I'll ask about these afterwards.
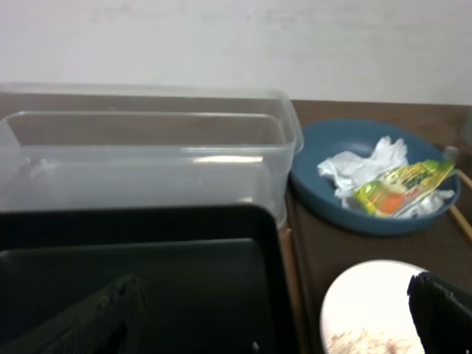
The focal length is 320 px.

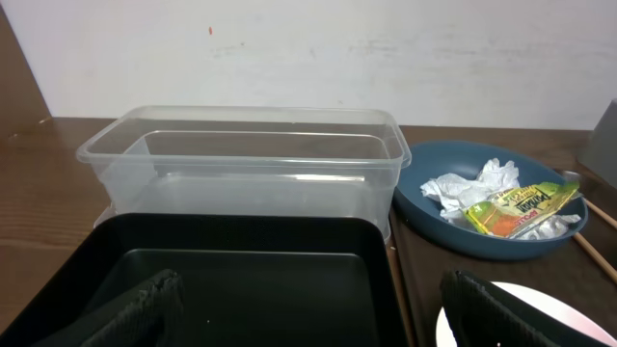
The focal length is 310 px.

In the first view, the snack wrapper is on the right.
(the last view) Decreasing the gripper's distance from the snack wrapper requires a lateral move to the right.
